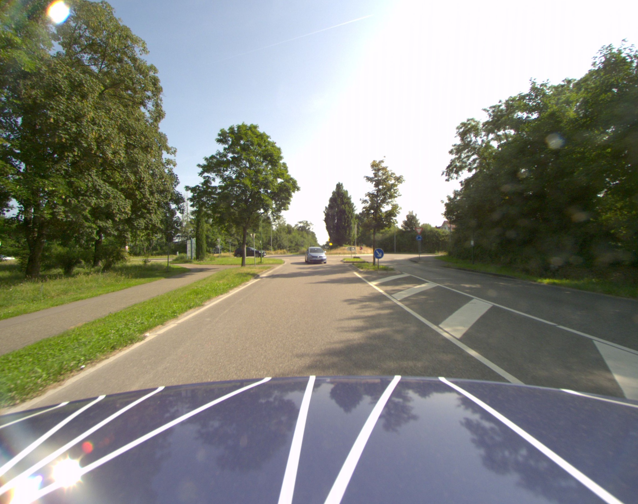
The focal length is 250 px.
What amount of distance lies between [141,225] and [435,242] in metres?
53.3

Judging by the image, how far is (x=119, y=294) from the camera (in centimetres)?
980

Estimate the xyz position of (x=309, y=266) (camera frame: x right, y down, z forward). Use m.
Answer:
(-0.83, 1.23, 21.29)

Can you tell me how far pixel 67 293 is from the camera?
363 inches

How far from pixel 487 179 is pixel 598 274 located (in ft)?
28.4

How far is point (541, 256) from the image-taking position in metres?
14.8

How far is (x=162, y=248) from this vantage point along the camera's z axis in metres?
60.7

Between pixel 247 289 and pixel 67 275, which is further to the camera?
pixel 67 275

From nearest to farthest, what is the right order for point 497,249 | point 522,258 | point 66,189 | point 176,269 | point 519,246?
1. point 66,189
2. point 522,258
3. point 519,246
4. point 497,249
5. point 176,269

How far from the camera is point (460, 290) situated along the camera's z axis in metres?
9.44

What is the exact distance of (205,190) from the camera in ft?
60.4

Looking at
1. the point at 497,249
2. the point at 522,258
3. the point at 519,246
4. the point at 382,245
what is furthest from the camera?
the point at 382,245

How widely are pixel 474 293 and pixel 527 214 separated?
1147cm

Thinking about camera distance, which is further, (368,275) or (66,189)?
(368,275)

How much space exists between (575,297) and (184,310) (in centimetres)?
1211

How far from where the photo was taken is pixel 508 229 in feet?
66.8

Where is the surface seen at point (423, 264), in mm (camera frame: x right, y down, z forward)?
(9222, 1130, 22581)

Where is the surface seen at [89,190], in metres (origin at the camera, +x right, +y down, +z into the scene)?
(-8.76, -2.35, 9.37)

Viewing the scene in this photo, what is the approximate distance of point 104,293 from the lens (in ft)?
31.7

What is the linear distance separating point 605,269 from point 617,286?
2.41m

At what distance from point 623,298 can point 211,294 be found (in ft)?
43.5

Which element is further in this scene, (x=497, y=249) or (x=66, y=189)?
(x=497, y=249)

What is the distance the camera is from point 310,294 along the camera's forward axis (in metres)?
9.09
